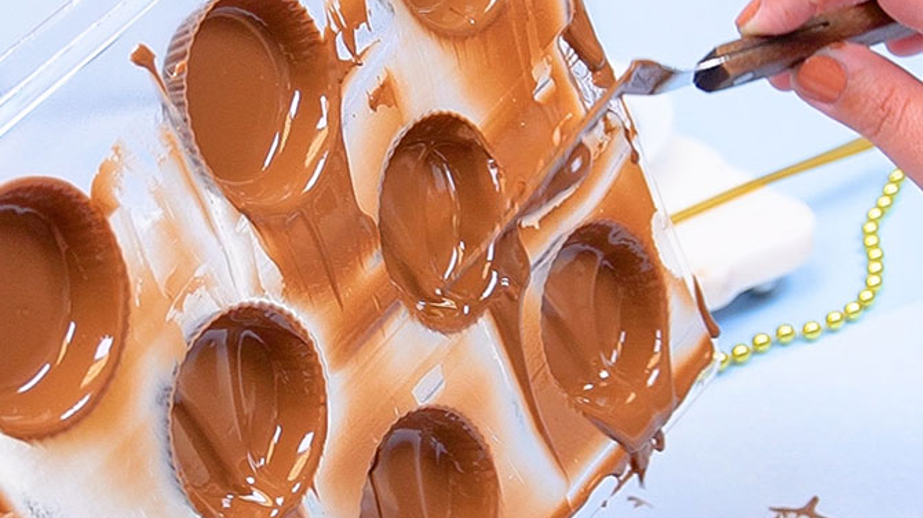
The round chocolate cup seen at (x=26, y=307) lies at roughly 41.0 cm from the camera.
